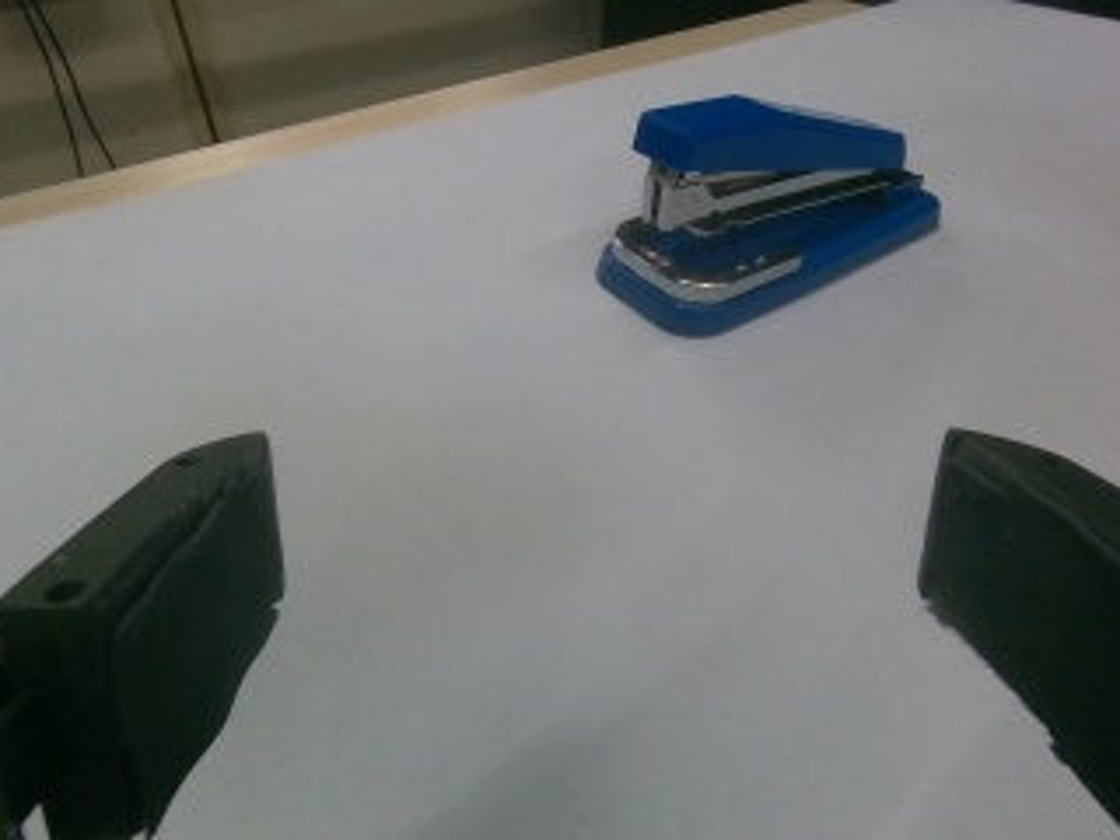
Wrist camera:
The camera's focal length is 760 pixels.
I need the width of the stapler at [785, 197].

7.1cm

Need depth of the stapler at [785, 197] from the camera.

26.1cm

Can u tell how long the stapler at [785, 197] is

10.9cm

